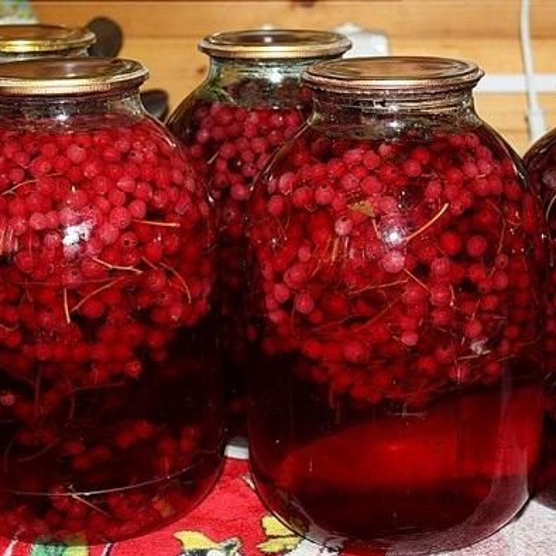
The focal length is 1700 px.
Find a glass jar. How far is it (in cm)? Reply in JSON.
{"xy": [397, 311], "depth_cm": 83.3}
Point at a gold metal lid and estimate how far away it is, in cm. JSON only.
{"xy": [59, 76], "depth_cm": 84.8}
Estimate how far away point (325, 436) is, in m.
0.870
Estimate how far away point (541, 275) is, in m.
0.877
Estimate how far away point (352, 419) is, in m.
0.859
